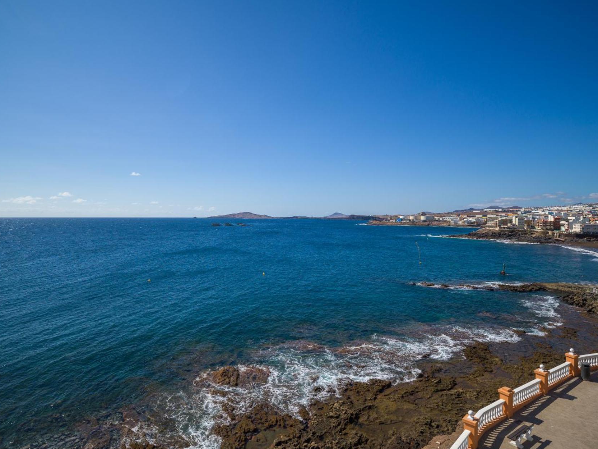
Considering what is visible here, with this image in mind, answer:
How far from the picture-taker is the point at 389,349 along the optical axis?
2138cm

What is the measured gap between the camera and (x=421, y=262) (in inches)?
2306

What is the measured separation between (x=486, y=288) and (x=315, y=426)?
34.6 m

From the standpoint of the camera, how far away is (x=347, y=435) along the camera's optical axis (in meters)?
13.1

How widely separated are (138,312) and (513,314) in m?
38.3

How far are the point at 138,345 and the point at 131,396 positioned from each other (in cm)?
666

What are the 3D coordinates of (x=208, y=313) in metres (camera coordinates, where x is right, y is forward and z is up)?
(-9.15, 29.25, -9.18)

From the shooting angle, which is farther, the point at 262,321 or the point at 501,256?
the point at 501,256

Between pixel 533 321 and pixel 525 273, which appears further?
pixel 525 273

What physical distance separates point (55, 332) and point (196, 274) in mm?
22818

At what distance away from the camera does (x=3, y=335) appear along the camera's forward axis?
2348 centimetres

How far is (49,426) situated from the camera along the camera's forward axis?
47.3ft

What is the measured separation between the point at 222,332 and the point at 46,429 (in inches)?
478

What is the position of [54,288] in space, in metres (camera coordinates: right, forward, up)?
(-30.85, 36.69, -8.21)

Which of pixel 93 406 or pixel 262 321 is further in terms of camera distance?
pixel 262 321

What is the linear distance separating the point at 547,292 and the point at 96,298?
55.9 metres

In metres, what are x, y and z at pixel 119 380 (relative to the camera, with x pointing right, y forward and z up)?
(-11.24, 18.12, -9.81)

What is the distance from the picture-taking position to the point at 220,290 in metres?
37.4

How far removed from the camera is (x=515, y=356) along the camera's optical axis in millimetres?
20261

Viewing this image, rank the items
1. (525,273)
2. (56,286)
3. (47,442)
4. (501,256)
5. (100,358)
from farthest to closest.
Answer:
(501,256), (525,273), (56,286), (100,358), (47,442)

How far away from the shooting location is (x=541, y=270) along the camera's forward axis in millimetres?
50840

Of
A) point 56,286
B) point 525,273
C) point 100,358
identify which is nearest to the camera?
point 100,358

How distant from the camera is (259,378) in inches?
713
